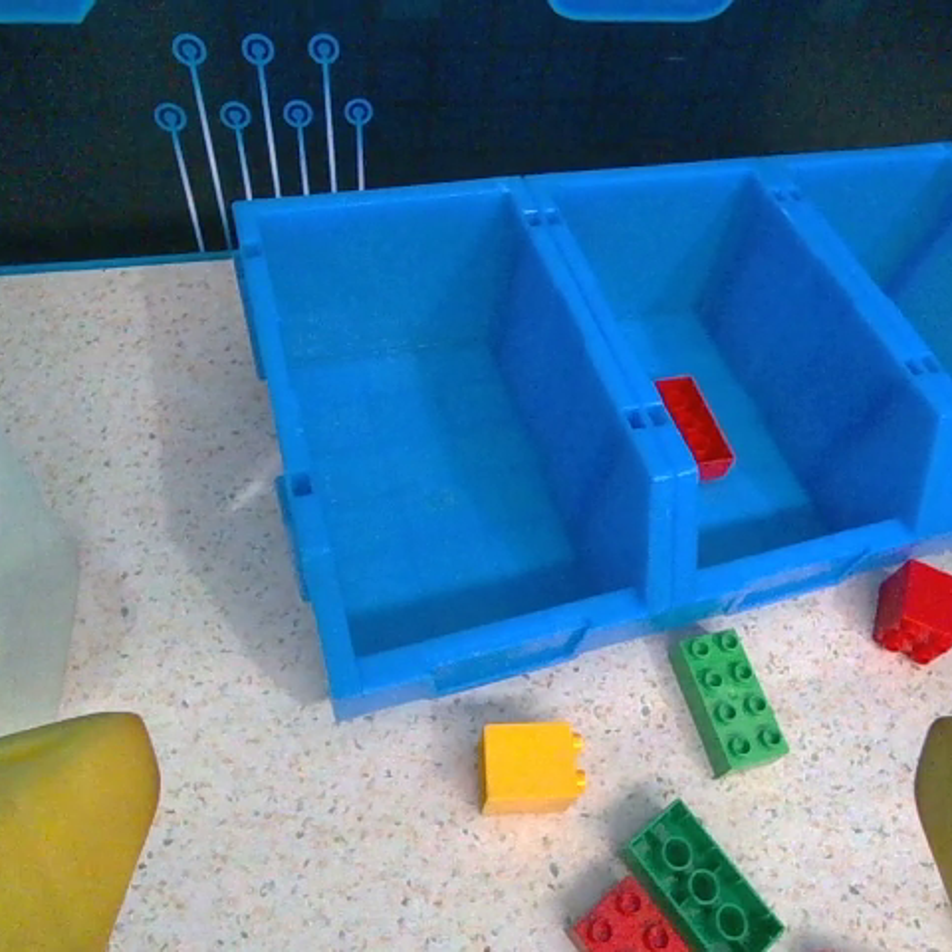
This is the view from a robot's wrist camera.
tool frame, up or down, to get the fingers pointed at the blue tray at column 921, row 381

down

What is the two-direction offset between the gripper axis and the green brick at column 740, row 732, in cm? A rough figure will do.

10 centimeters to the right, 20 centimeters down

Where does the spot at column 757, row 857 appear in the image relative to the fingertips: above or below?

below

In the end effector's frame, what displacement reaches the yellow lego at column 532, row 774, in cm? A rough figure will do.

0 centimeters to the right, 19 centimeters down, 16 centimeters forward

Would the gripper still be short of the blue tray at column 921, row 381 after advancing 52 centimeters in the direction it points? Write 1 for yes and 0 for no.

0

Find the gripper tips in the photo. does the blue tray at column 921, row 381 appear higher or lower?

higher

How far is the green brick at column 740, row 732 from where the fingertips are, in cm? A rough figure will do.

30 centimeters

